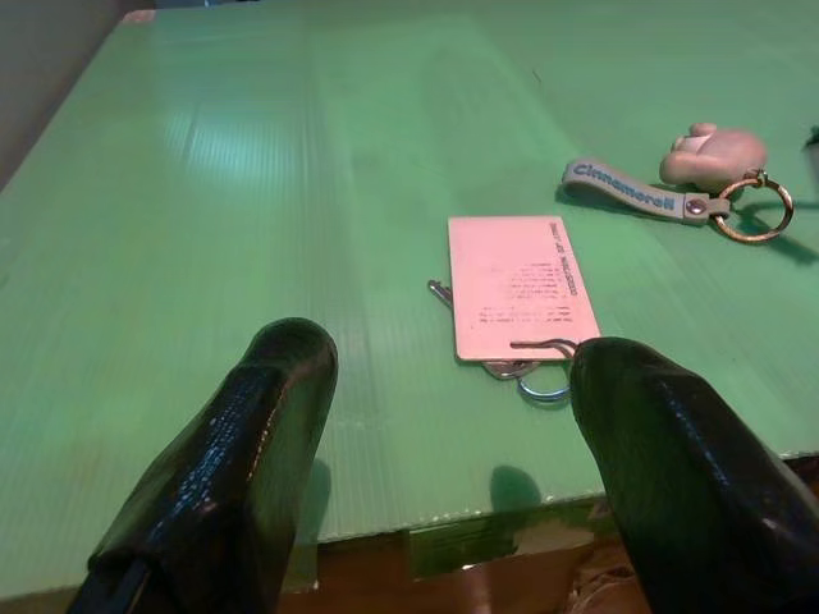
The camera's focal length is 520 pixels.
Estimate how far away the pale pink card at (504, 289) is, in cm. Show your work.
Real size: about 4.9 cm
Opposite edges: (453, 291), (584, 286)
Size in the image = sqrt((584 - 453)^2 + (291 - 286)^2) = 131 px
Depth = focal length * real size / size in the image = 520 * 4.9 / 131 = 19.5 cm
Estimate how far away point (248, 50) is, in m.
0.367
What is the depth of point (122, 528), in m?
0.058
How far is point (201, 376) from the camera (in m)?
0.173
